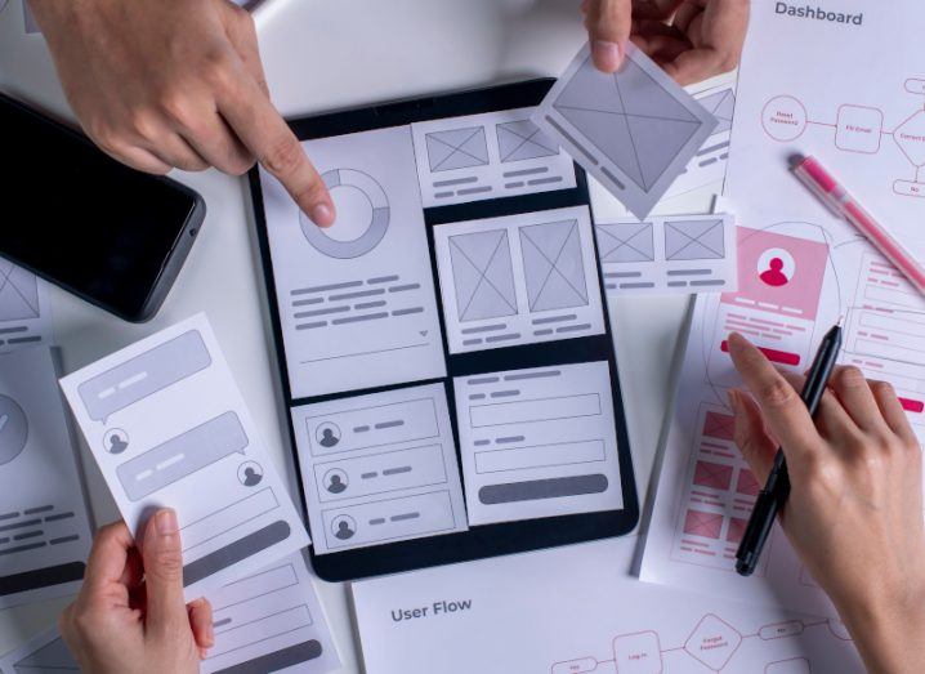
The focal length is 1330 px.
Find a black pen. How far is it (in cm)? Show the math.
Location: (780, 465)
Edge pixels: (741, 574), (839, 321)
Size in pixels = sqrt((839 - 741)^2 + (574 - 321)^2) = 271 px
Actual size ≈ 13.8 cm
Depth = focal length * actual size / size in pixels = 1330 * 13.8 / 271 = 67.7 cm
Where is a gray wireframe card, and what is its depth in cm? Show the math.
Location: (625, 125)
Edge pixels: (555, 83), (686, 163)
Size in pixels = sqrt((686 - 555)^2 + (163 - 83)^2) = 153 px
Actual size ≈ 7.7 cm
Depth = focal length * actual size / size in pixels = 1330 * 7.7 / 153 = 66.9 cm
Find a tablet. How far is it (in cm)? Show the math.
Location: (443, 339)
Edge pixels: (416, 99), (474, 556)
Size in pixels = sqrt((474 - 416)^2 + (556 - 99)^2) = 461 px
Actual size ≈ 24.1 cm
Depth = focal length * actual size / size in pixels = 1330 * 24.1 / 461 = 69.5 cm
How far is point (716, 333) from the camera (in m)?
0.703
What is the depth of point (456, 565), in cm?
70.1
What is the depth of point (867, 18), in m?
0.703
